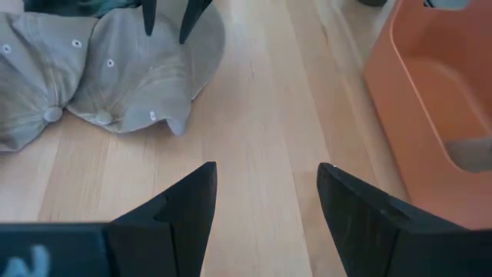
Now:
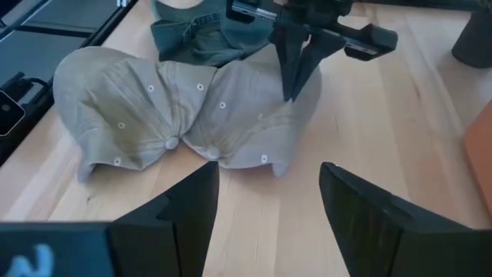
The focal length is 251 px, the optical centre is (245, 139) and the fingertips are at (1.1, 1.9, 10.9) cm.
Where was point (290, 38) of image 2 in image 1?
out of view
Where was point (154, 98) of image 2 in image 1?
[14, 61]
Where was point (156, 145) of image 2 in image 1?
[32, 119]
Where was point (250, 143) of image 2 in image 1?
[138, 101]
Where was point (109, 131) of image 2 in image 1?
out of view
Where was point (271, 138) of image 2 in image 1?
[158, 92]
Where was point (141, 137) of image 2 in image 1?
[8, 111]
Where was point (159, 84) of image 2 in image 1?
[18, 42]
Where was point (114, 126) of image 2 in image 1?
out of view
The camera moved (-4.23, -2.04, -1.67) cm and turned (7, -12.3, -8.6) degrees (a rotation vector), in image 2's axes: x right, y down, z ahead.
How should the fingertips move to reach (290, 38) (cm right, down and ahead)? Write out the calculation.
In image 1: out of view, so can't triangulate
Depth ≈ 25.1 cm
Right of the camera = (x - centre x) · depth / focal length = (290 - 245) · 25.1 / 251 = 4.5 cm
Down from the camera = (y - centre y) · depth / focal length = (38 - 139) · 25.1 / 251 = -10.1 cm
From the fingertips = (right, down, depth) - fingertips = (4.5, -10.1, 25.1) - (1.1, 1.9, 10.9) = (3.4, -12.0, 14.2) cm
Between the fingers? no
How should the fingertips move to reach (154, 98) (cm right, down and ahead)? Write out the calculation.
In image 1: (14, 61)
Lens distortion: small
Corrected for the turn = (14, 61) rotated by (-7, 12.3, 8.6) degrees = (112, 78)
Parallax in x = 112 - 154 = -42 px
Pixels from centre = 112 - 245 = -133 px
Depth = (focal length · move right - pixels from centre · move ahead) / parallax = (251 · (-4.23) - (-133) · (-1.67)) / (-42) = (-1061.73 - 222.11) / (-42) = -1283.84 / (-42) = 30.6 cm
Right of the camera ≈ -11.2 cm
Down from the camera ≈ -4.9 cm
From the fingertips = (right, down, depth) - fingertips = (-11.2, -4.9, 30.6) - (1.1, 1.9, 10.9) = (-12.3, -6.8, 19.7) cm
Between the fingers? no
